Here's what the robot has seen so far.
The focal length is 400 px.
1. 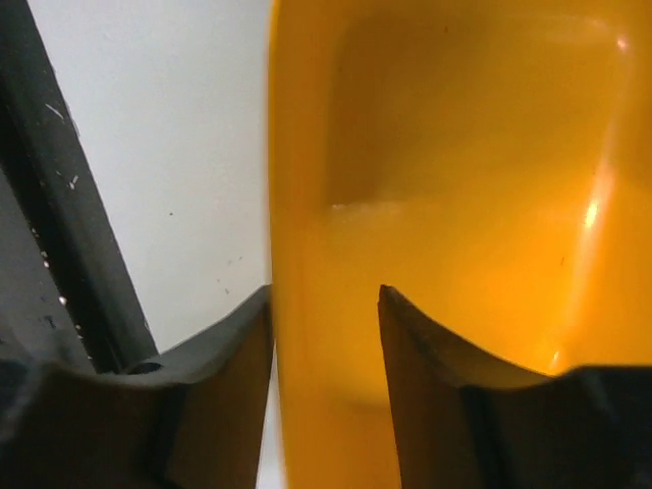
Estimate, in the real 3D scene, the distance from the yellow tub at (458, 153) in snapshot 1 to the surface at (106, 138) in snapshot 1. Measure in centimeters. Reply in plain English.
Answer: Best guess: 19.2 centimeters.
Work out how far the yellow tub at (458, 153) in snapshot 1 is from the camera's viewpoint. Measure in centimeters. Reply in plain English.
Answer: About 21.9 centimeters.
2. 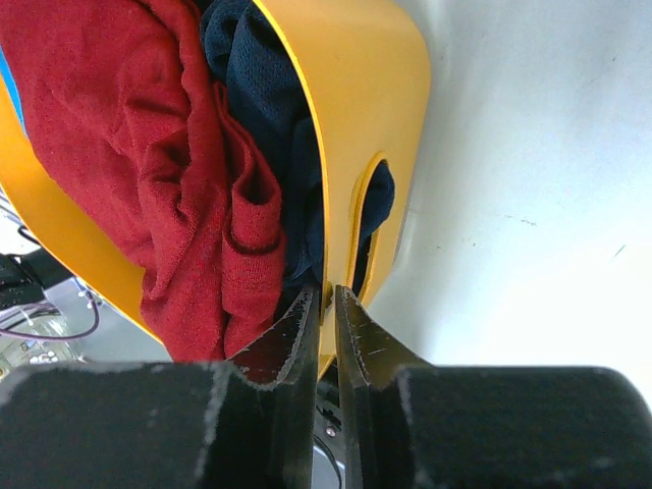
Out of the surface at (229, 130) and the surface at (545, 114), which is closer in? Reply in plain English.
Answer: The surface at (229, 130) is in front.
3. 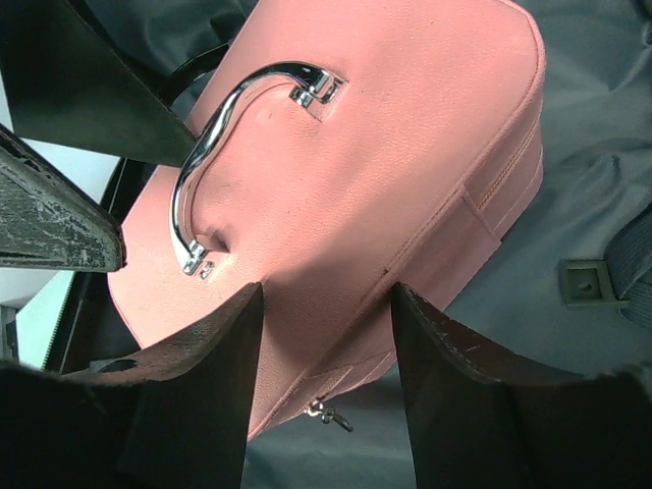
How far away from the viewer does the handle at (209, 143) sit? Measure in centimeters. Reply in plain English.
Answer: Estimated at 16.7 centimeters.
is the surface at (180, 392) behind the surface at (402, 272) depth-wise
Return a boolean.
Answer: false
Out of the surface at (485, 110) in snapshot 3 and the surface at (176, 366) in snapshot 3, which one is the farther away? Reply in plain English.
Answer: The surface at (485, 110) in snapshot 3 is further.
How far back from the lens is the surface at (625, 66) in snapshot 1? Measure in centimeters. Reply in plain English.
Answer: 20.1 centimeters, roughly.
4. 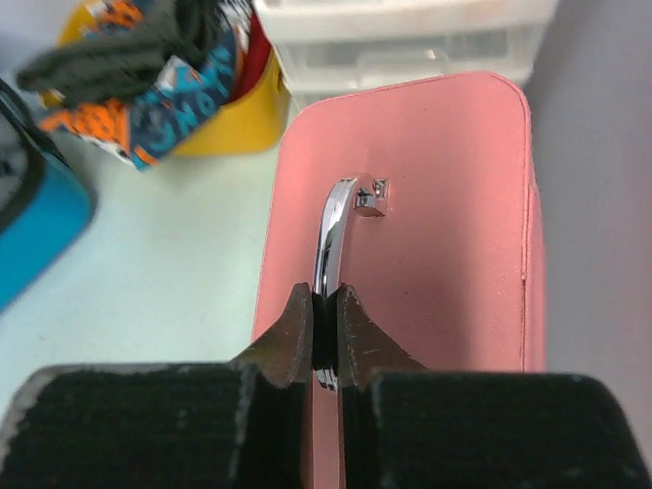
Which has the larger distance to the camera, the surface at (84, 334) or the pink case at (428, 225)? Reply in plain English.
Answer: Farther: the surface at (84, 334)
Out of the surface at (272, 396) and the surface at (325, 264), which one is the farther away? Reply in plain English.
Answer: The surface at (325, 264) is the farther one.
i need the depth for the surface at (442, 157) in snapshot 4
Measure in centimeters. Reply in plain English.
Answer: It's roughly 17.1 centimeters from the lens.
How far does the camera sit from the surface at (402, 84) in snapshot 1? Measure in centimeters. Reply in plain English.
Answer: The camera is 20.5 centimeters from the surface at (402, 84) in snapshot 1.
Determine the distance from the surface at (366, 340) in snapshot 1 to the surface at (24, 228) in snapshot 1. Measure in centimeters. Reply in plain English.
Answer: I'd say 21.0 centimeters.
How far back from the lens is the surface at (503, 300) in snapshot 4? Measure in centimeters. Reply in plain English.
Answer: Its depth is about 15.2 centimeters.
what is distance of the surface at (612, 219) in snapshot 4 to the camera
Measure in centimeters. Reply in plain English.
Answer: The depth is 39.8 centimeters.
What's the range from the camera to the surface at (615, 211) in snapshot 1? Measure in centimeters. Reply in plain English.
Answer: Looks like 22.1 centimeters.
